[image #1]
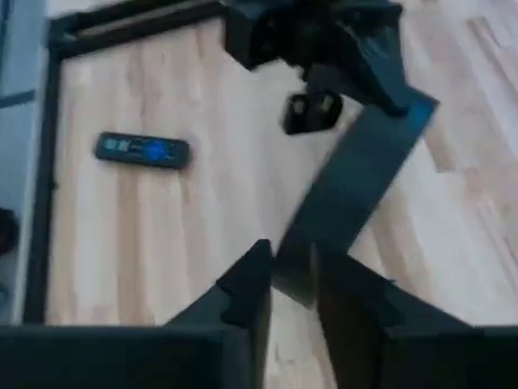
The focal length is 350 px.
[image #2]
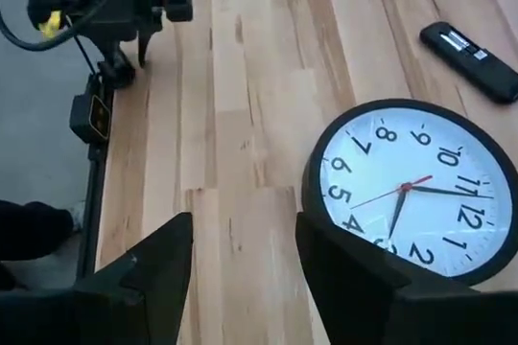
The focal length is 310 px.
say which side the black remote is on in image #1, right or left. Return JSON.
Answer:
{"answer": "left"}
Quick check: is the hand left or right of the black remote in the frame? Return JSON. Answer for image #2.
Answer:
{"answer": "left"}
